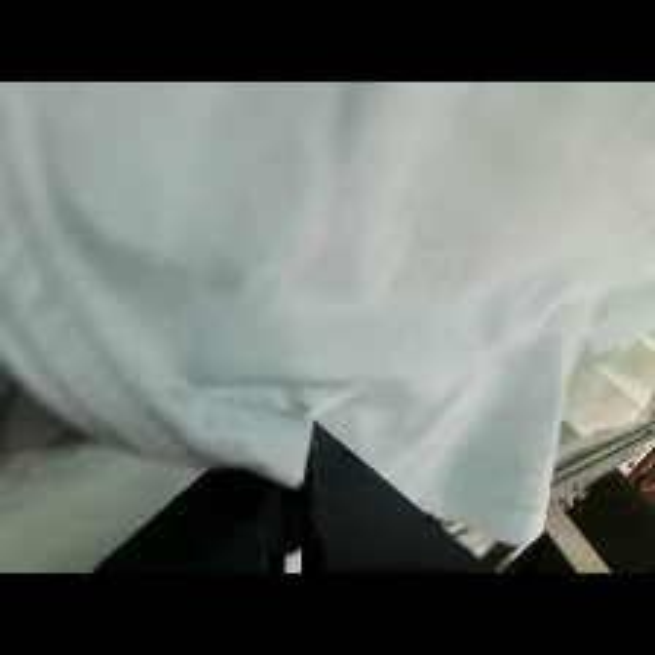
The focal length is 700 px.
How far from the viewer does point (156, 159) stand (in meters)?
0.111

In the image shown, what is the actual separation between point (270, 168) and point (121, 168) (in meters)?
0.029

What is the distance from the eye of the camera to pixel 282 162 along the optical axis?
12.7cm

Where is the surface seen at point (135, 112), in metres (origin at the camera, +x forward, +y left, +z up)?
(0.104, 0.025, 0.034)

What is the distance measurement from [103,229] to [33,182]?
15 millimetres

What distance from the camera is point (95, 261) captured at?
0.116 m

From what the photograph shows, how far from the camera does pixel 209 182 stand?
0.395ft

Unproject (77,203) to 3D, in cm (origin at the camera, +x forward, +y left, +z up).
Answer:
(10.7, 3.5, 2.1)

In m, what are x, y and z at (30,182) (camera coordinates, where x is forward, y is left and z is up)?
(0.101, 0.039, 0.022)

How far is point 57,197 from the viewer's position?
105 mm

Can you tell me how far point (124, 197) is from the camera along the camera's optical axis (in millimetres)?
112

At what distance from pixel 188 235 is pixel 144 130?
0.076 ft

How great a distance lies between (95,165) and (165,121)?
13 millimetres

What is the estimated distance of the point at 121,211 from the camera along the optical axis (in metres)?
0.113

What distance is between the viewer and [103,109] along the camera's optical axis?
0.101 m

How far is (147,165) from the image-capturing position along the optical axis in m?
0.111

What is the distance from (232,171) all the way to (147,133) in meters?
0.019

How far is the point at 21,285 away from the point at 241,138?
0.043 m
